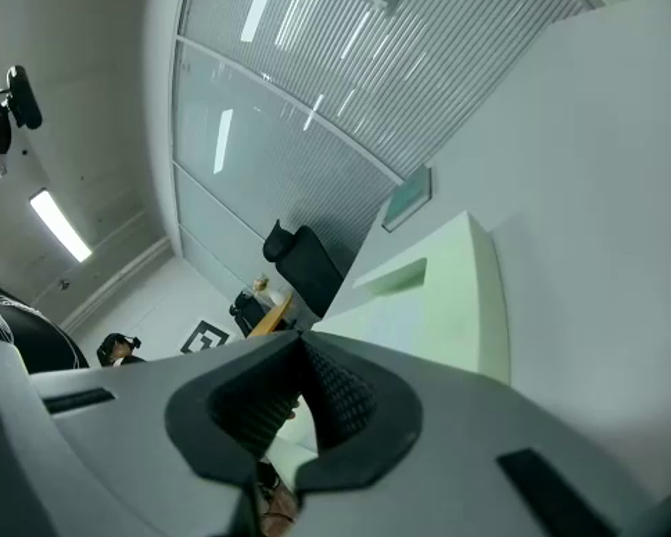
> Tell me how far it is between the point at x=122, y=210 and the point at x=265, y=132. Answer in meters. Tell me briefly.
Between the point at x=122, y=210 and the point at x=265, y=132, the distance is 3.562 meters.
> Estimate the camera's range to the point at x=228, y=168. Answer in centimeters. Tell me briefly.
Measured from the camera, the point at x=228, y=168 is 129.1 centimeters away.
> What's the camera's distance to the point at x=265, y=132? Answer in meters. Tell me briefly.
The z-distance from the camera to the point at x=265, y=132 is 0.975 meters.
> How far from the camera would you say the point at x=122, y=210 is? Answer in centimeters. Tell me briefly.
The point at x=122, y=210 lies at roughly 242.7 centimeters from the camera.
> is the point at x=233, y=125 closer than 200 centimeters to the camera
Yes.
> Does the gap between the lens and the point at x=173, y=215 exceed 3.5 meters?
No.
